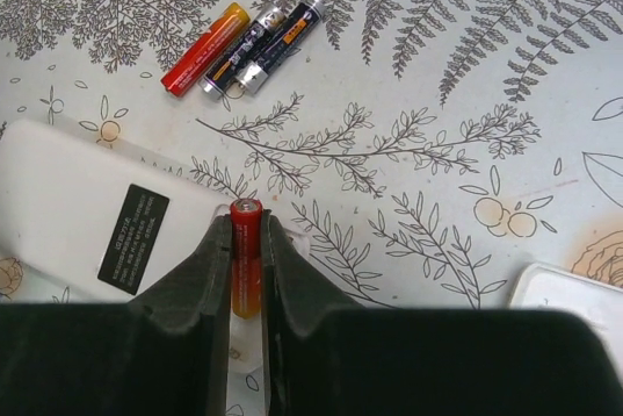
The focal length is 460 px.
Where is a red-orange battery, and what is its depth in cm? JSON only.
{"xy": [188, 70], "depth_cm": 17.9}
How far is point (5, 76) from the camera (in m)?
0.218
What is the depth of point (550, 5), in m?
0.152
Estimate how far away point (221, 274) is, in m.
0.098
